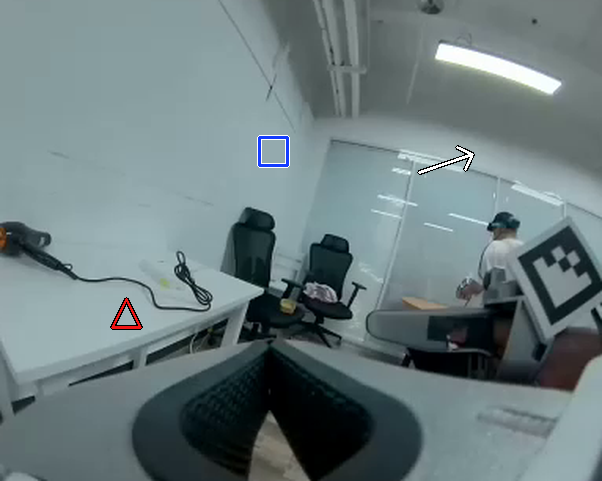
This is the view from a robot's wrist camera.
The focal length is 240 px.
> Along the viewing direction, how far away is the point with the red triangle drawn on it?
Roughly 43 cm
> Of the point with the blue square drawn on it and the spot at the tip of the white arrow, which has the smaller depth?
The point with the blue square drawn on it
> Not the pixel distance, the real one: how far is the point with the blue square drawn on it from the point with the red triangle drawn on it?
Roughly 202 cm
